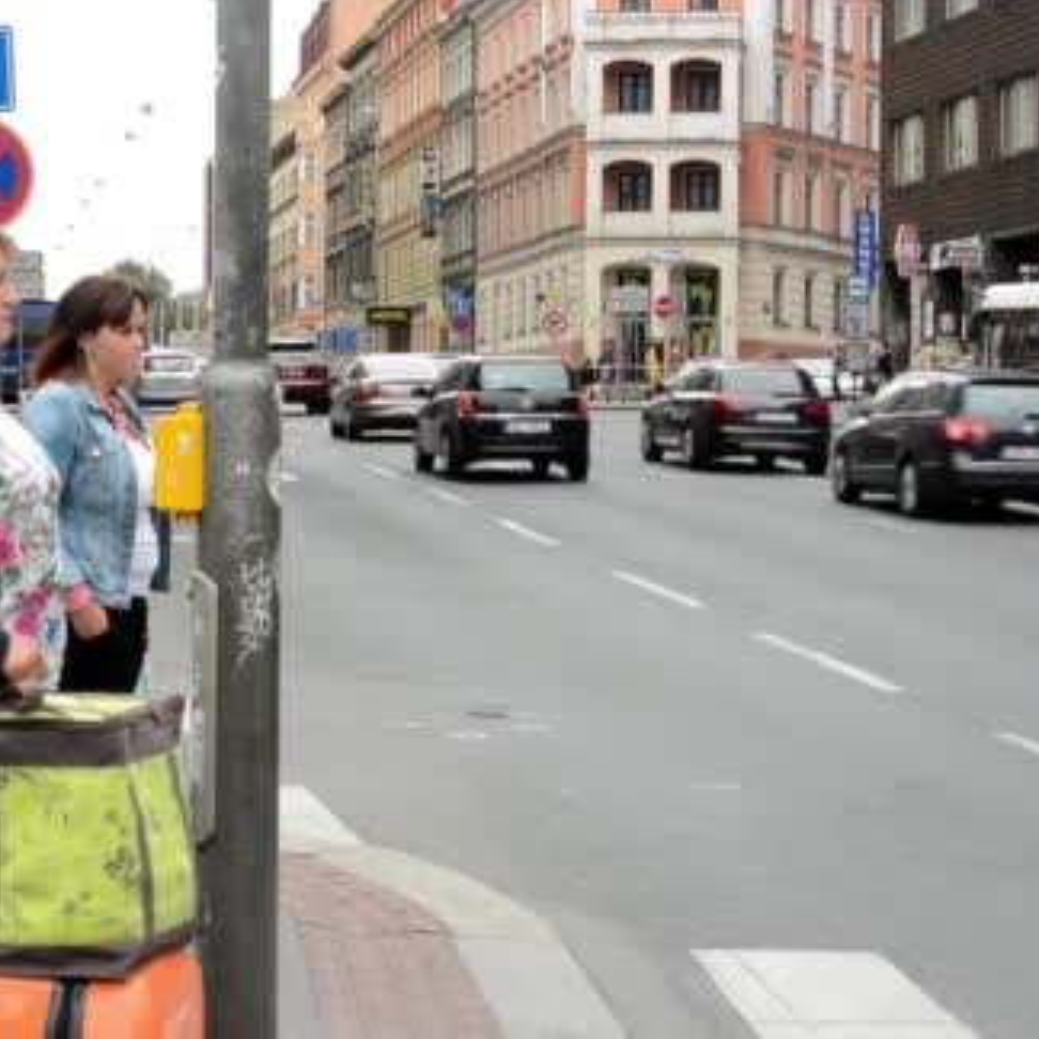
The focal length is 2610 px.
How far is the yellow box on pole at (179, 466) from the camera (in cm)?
525.4
